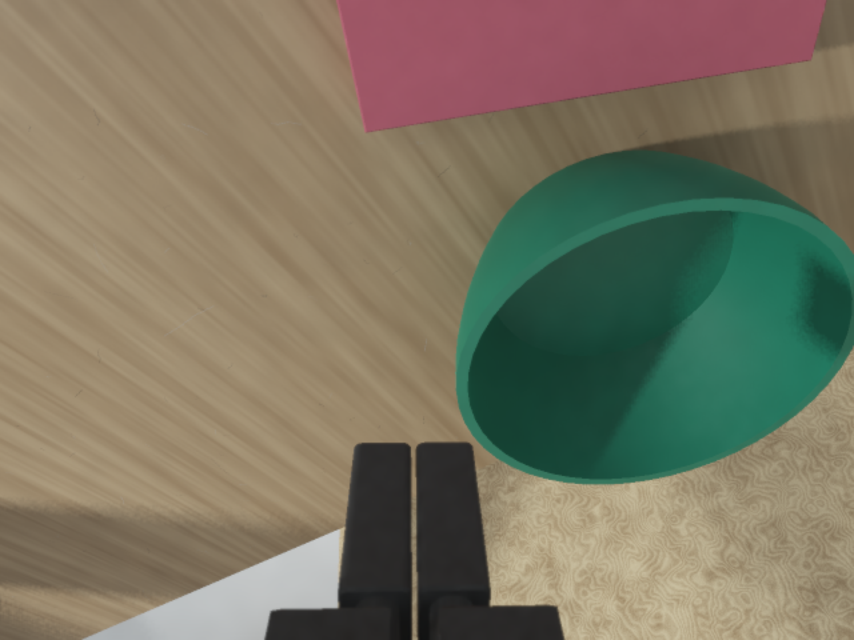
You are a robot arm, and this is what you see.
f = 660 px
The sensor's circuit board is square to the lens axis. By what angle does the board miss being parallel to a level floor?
42°
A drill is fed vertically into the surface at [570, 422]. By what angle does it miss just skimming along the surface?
16°
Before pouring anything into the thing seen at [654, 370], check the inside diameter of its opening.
10.4 cm
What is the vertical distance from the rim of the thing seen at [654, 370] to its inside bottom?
4.5 cm
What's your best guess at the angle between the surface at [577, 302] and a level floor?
0°
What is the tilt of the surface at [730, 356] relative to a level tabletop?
73°
